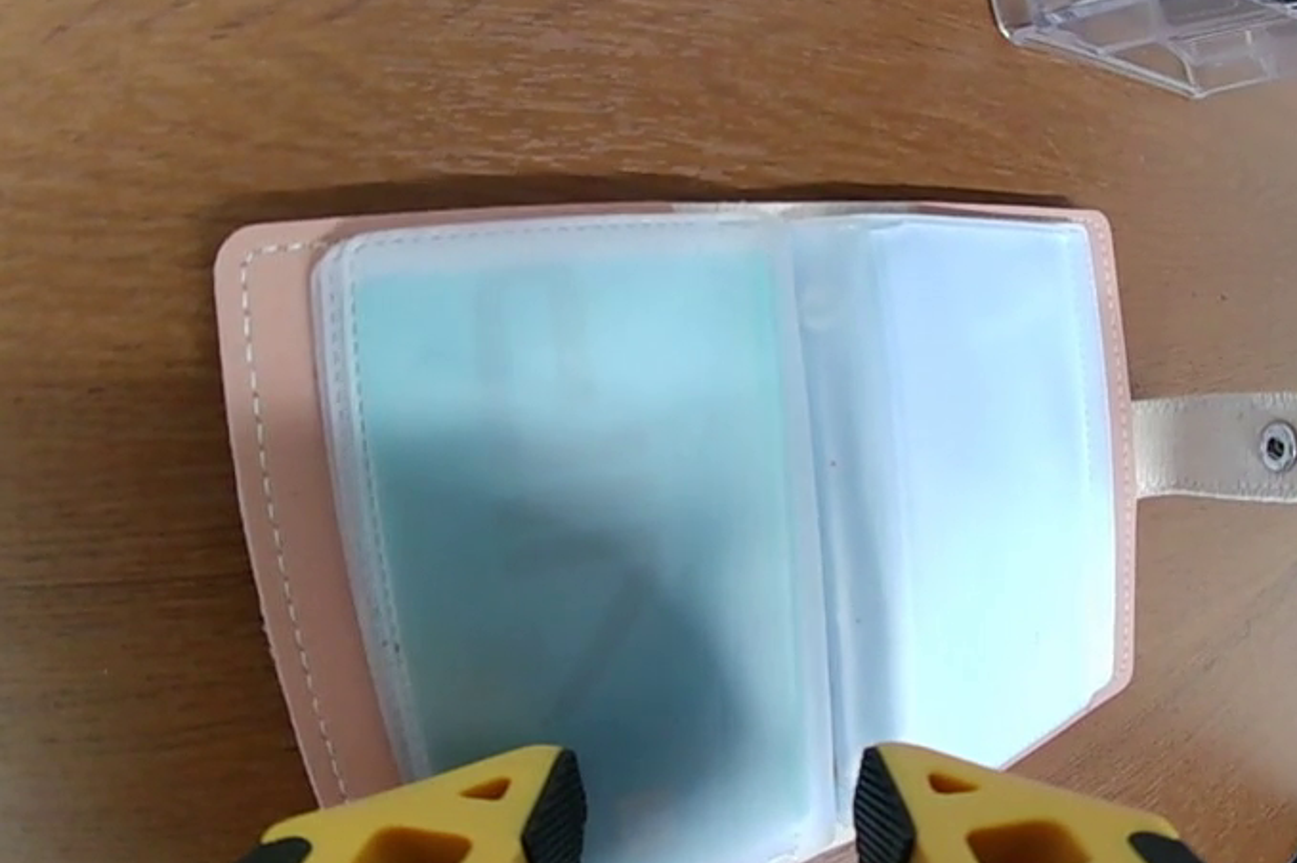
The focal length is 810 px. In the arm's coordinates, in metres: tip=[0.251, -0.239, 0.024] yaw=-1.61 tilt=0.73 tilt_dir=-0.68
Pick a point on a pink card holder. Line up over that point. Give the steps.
Pink card holder: at (952, 382)
Spot straight below the gripper: (706, 734)
Offset right in the picture ≈ 0.046 m
Offset up in the picture ≈ 0.049 m
Picture right, in the arm's axes = (cos(yaw), sin(yaw)) = (cos(-1.61), sin(-1.61)) = (-0.039, -0.999)
Picture up, in the arm's axes = (-sin(yaw), cos(yaw)) = (0.999, -0.039)
Move = offset right × picture right + offset up × picture up = 0.046 × (-0.039, -0.999) + 0.049 × (0.999, -0.039) = (0.047, -0.048) m
Goal = tip + move = (0.251, -0.239) + (0.047, -0.048) = (0.298, -0.287) m
Length of the move = √(0.047² + (-0.048)²) = 0.067 m
Lined up before moving (within 0.02 m)? 0.067 ≥ 0.02, so no
